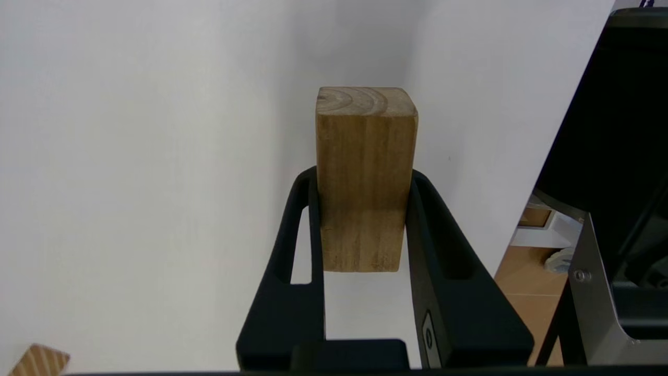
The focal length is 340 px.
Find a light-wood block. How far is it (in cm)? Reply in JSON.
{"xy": [365, 115], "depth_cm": 9.2}
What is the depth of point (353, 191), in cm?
10.3
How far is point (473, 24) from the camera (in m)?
0.170
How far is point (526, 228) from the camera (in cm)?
114.2
